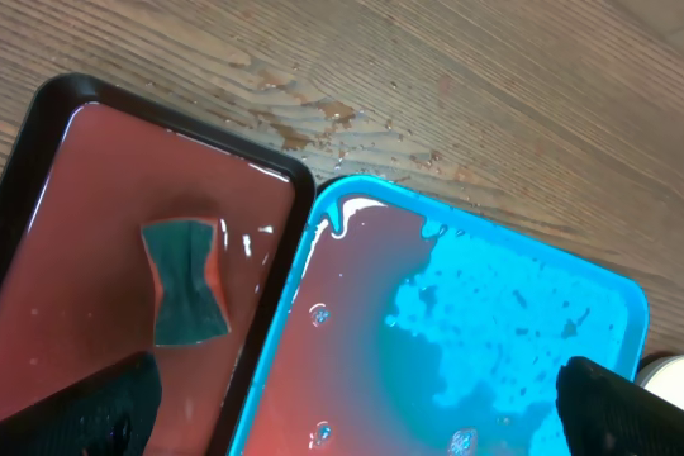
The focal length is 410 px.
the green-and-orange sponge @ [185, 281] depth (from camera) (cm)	29.4
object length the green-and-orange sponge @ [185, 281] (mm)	90
